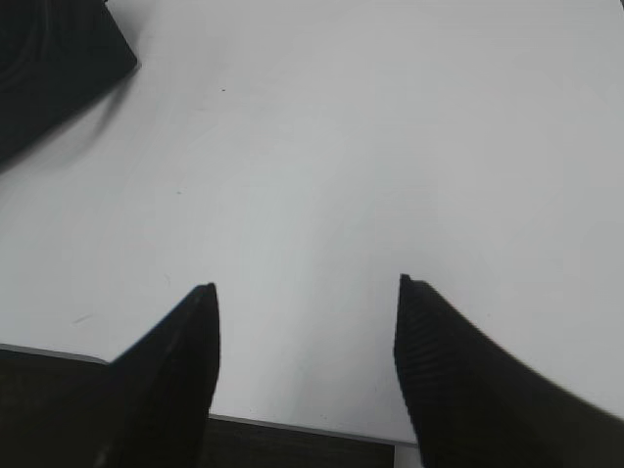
Q1. What's the camera depth reading for point (308, 110)? (Unit: mm)
A1. 452 mm.

Q2. Can you estimate how far point (7, 296) is from point (308, 110)? (Unit: mm)
A2. 287 mm.

Q3. quick q: point (93, 357) under 140 mm from the cam?
A3. No.

